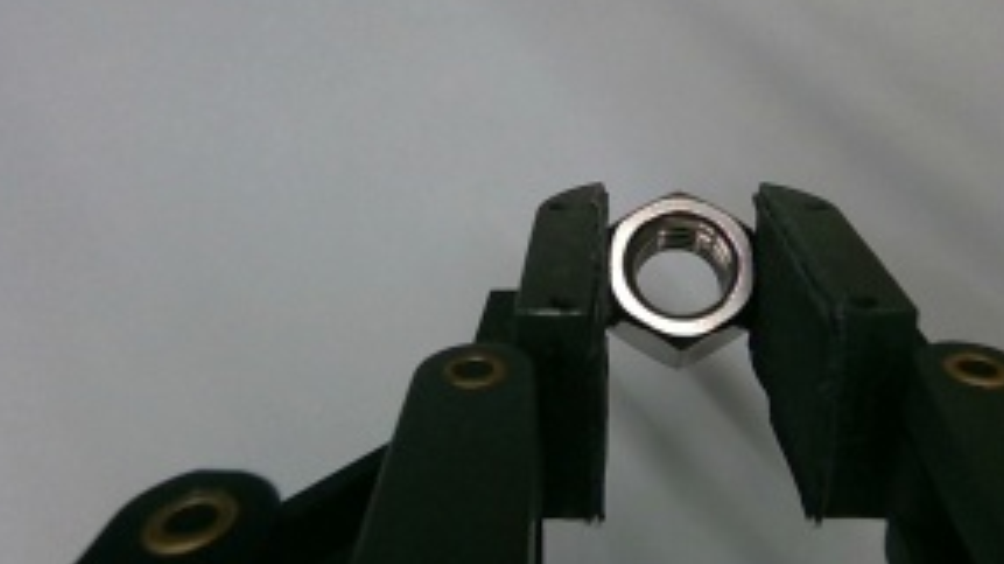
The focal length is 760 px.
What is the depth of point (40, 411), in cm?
13.5
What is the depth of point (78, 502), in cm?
12.7
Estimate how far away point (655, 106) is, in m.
0.160
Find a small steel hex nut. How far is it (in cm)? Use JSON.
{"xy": [676, 222], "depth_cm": 9.5}
